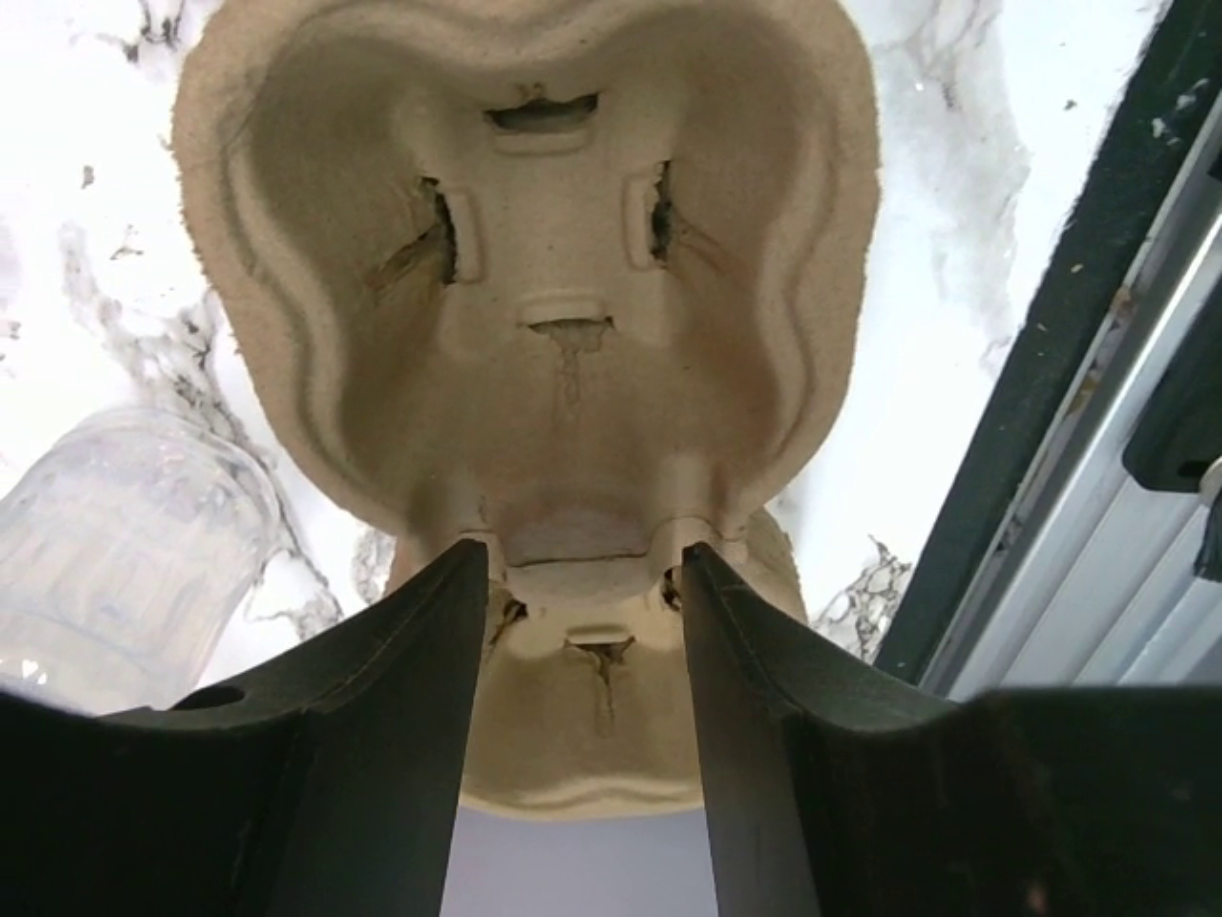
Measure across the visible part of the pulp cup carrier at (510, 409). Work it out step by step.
Physical size ~ 10.2 cm
Edge pixels: (266, 409), (841, 409)
Size in pixels = 841 - 266 = 575 px
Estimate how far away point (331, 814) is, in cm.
7.0
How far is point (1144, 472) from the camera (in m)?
0.229
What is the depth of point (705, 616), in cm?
11.7
